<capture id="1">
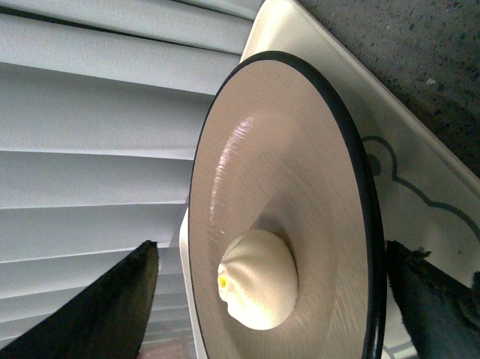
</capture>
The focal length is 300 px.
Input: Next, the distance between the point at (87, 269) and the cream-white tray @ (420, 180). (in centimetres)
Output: 66.8 centimetres or so.
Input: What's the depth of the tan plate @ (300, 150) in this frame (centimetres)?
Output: Around 16.5 centimetres.
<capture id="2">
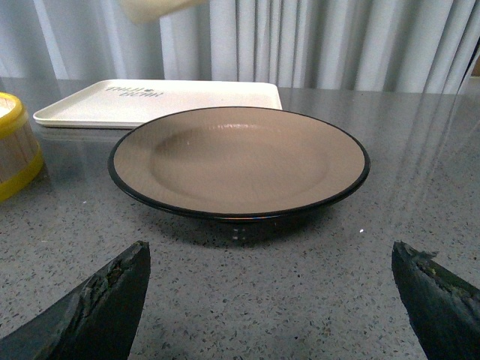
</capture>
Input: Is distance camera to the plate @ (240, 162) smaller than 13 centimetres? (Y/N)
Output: N
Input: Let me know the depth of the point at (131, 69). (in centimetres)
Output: It's roughly 70.1 centimetres from the lens.
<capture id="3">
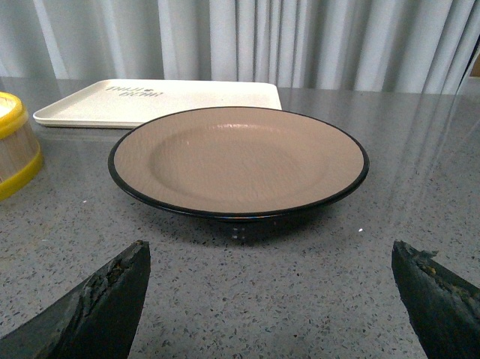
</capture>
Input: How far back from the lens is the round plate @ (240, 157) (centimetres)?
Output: The camera is 31.1 centimetres from the round plate @ (240, 157).
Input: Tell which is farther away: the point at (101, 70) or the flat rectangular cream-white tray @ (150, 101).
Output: The point at (101, 70), I'd say.
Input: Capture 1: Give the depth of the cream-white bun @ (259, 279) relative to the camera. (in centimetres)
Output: About 16.1 centimetres.
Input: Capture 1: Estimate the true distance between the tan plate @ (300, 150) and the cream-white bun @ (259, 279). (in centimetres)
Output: About 7.4 centimetres.
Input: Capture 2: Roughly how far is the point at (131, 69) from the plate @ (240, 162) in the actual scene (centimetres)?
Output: I get 53.4 centimetres.
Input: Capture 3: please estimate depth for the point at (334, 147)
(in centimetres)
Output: Estimated at 28.6 centimetres.
